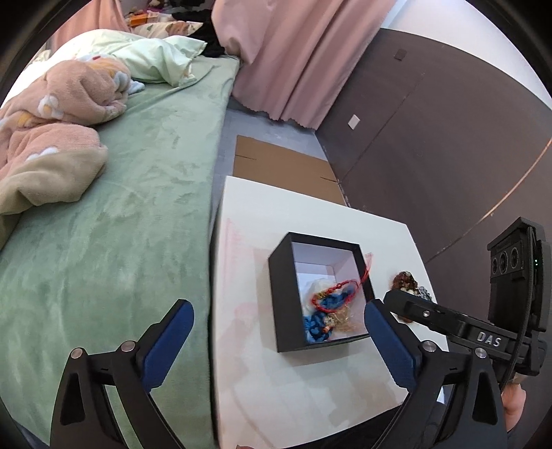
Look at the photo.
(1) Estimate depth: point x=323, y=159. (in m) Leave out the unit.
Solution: 1.462
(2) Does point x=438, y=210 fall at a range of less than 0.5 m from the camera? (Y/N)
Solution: N
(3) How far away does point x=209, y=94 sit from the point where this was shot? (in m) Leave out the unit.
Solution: 0.495
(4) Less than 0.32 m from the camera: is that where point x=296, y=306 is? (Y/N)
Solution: Y
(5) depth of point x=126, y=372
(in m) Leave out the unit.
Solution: 0.048
